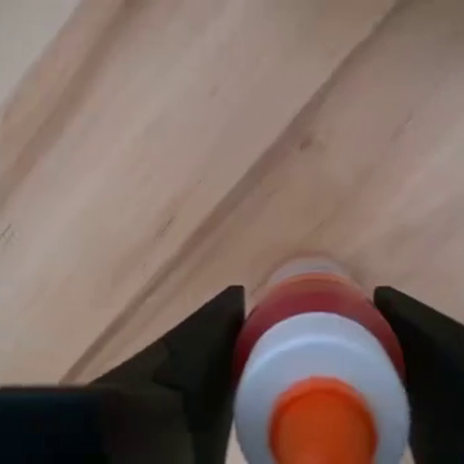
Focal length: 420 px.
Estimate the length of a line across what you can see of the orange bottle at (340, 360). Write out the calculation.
True size ≈ 3.2 cm
Endpoints: (233, 360), (402, 360)
Size in pixels = 402 - 233 = 169 px
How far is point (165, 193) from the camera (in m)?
0.161
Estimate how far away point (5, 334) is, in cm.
17.0
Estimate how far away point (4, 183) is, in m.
0.166
